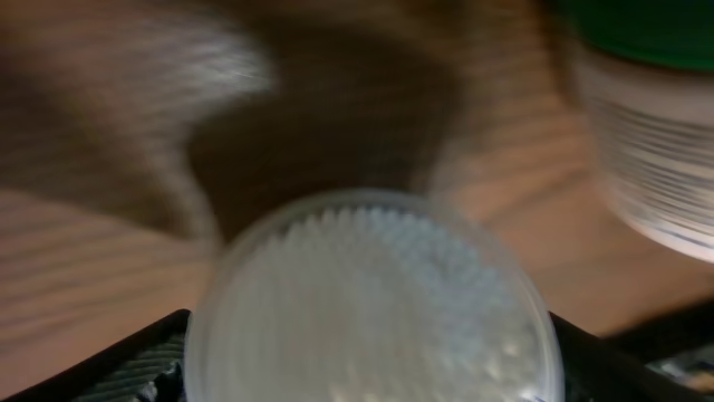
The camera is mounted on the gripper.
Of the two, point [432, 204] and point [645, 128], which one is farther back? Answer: point [432, 204]
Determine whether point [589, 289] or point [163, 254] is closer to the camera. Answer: point [163, 254]
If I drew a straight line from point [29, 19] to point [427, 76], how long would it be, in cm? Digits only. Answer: 7.9
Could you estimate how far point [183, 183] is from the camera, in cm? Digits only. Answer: 9.3
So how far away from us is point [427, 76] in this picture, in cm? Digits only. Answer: 9.0
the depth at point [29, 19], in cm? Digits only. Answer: 6.3
